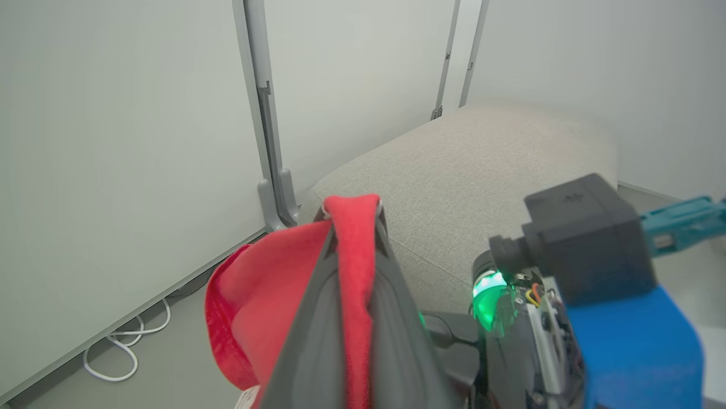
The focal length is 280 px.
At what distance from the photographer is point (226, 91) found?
624mm

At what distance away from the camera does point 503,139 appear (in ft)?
2.46

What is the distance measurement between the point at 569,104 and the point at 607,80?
0.15 m

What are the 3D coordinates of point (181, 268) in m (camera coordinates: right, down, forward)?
(-0.464, 0.183, 0.695)

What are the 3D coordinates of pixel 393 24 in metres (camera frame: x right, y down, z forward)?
(0.108, -0.620, 0.985)

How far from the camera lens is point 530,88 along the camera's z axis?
1197 millimetres

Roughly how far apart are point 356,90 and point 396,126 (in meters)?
0.38

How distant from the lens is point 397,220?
1.623ft

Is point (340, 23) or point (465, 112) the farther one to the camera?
point (465, 112)

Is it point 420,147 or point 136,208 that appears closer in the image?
point 136,208

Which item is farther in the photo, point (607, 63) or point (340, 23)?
point (607, 63)

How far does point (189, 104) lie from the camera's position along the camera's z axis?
1.878ft

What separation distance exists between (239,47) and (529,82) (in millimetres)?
1167

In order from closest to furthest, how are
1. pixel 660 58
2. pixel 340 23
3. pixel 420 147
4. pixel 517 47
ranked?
pixel 420 147
pixel 340 23
pixel 660 58
pixel 517 47

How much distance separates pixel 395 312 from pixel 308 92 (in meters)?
0.84

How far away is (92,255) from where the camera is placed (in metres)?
0.52

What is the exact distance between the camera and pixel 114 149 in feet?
1.62

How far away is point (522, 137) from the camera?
0.78 meters

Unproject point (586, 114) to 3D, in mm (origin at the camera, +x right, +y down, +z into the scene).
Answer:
(903, -335, 1098)

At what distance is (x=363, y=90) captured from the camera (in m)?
1.01

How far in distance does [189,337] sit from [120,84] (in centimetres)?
57.4

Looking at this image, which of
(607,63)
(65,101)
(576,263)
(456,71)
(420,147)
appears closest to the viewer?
(576,263)

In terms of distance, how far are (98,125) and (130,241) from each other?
0.809 ft
